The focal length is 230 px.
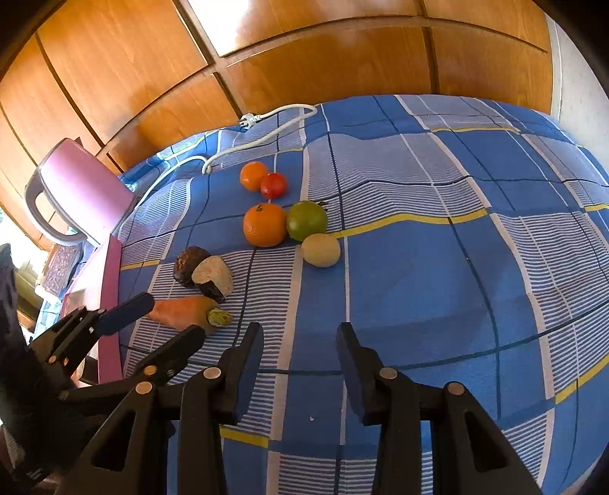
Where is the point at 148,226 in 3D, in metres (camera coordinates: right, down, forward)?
(-0.235, -0.061, 0.306)

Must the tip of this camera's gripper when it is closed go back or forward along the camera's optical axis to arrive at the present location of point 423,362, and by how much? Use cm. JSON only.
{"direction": "back", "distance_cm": 2.0}

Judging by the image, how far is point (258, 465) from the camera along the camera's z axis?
0.329 feet

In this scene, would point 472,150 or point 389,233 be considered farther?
point 472,150

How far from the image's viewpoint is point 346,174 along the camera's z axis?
0.703 ft

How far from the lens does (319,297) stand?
0.524 ft

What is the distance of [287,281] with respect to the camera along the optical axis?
0.575 feet

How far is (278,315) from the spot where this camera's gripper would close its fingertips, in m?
0.035

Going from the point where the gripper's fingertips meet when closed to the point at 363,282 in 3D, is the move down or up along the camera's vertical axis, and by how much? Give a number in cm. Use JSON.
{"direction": "up", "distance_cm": 2.5}

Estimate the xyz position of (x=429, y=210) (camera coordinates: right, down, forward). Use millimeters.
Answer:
(108, -46, 169)

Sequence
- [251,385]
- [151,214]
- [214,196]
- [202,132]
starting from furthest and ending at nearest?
[202,132] > [151,214] > [214,196] > [251,385]

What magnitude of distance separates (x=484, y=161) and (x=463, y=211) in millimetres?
96

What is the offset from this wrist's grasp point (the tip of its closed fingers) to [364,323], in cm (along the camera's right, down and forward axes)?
(3.9, -0.1, 0.9)

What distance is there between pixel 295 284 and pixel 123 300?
0.227 metres

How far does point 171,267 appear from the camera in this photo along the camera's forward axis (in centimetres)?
23.1

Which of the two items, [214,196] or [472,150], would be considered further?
[214,196]

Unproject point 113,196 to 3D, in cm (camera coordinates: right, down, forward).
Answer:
(-35.9, -13.4, 33.3)

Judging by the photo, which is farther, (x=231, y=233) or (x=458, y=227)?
(x=231, y=233)

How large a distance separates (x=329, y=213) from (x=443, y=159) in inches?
5.63

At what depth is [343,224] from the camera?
19.0 centimetres

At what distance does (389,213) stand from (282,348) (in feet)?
0.432

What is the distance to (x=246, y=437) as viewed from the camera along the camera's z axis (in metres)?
0.113

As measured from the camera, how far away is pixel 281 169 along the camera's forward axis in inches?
10.43

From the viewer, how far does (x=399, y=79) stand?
29.5cm

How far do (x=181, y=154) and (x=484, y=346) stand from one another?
56.6cm

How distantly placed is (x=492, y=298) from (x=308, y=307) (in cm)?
12.6

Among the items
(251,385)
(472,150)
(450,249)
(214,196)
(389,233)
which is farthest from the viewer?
(214,196)
